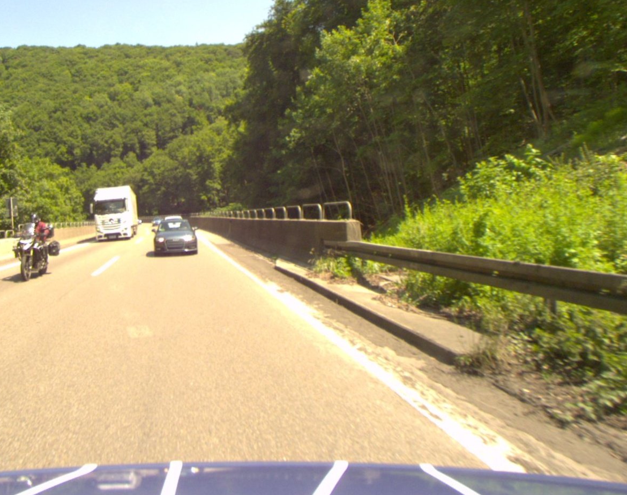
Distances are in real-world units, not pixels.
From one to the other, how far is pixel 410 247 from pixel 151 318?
5631 mm

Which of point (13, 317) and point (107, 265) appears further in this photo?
point (107, 265)

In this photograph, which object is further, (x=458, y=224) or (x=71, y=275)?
(x=71, y=275)

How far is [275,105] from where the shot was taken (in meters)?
61.2

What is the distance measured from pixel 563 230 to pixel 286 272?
548 centimetres

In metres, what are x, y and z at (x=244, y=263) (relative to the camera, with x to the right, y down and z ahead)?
(-2.25, 0.51, 14.91)

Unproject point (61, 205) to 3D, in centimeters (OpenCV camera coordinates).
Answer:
(-3293, -529, 5761)

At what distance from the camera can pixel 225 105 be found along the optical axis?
6888 cm

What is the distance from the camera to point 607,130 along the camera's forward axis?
1892 centimetres

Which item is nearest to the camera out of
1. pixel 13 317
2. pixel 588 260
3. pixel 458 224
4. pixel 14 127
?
pixel 588 260

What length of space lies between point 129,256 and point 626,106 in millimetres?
20056

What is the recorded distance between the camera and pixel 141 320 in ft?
24.2

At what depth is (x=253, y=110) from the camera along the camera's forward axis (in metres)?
63.8

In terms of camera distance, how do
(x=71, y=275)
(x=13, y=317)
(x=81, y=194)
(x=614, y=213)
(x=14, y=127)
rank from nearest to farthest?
(x=13, y=317) < (x=614, y=213) < (x=71, y=275) < (x=14, y=127) < (x=81, y=194)

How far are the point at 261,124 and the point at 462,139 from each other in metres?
25.1

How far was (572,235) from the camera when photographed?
335 inches

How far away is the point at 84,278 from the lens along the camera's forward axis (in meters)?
12.5

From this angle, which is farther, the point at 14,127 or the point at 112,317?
the point at 14,127

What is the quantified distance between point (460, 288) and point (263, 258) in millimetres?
10517

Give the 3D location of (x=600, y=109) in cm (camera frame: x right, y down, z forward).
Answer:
(947, -494, 2043)

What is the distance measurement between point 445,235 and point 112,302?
6208 millimetres

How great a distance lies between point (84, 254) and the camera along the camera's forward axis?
21.0 m

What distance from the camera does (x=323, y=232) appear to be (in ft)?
38.9
